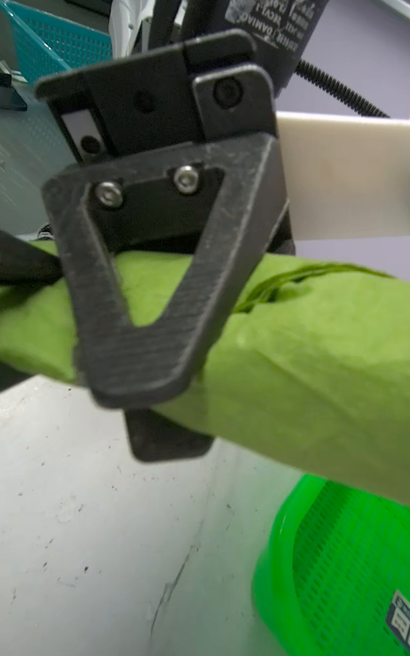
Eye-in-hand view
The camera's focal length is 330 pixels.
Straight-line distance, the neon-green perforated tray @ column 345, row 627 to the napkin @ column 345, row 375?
368mm
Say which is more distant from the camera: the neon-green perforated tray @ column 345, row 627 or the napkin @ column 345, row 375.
the neon-green perforated tray
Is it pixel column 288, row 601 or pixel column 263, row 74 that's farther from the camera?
pixel column 288, row 601
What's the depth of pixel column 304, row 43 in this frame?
147mm
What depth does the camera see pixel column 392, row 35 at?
377mm
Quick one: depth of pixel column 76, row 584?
258mm
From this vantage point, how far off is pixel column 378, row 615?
310mm
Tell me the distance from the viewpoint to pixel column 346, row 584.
317mm
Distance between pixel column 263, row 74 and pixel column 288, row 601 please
274mm
